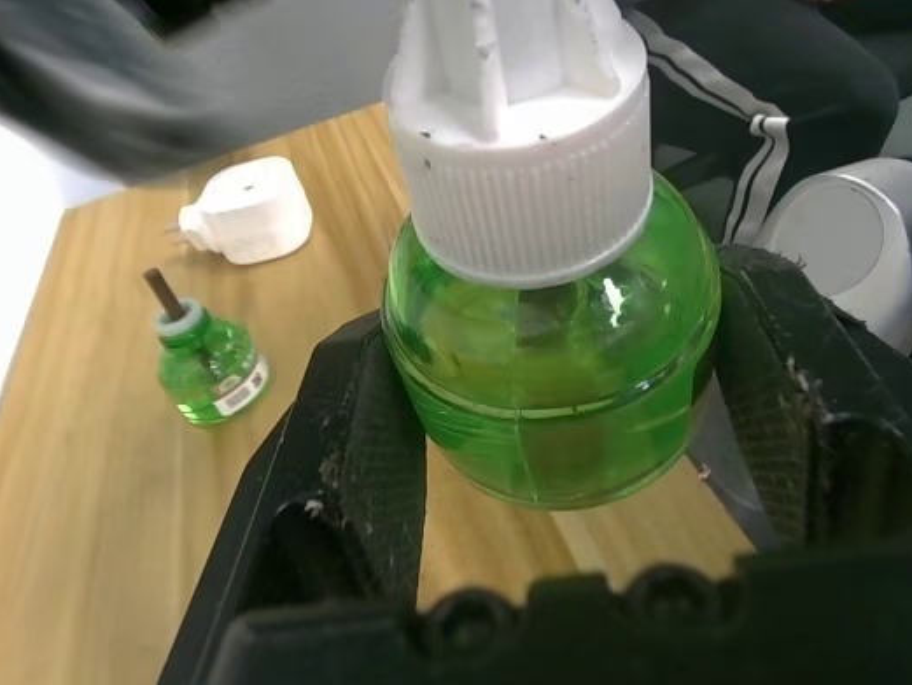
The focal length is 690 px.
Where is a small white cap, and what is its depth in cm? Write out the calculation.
Position in the image: (519, 81)
Endpoints: (392, 66), (645, 66)
Size in the image = 645 − 392 = 253 px
Actual size ≈ 2.4 cm
Distance from the camera = focal length × actual size ÷ size in the image = 690 × 2.4 ÷ 253 = 6.5 cm
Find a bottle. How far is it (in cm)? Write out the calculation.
Position in the image: (214, 374)
Endpoints: (159, 367), (223, 321)
Size in the image = √((223 − 159)² + (367 − 321)²) = 79 px
Actual size ≈ 3.2 cm
Distance from the camera = focal length × actual size ÷ size in the image = 690 × 3.2 ÷ 79 = 27.9 cm
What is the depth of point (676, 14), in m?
0.890
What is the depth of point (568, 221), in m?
0.066
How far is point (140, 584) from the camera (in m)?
0.262
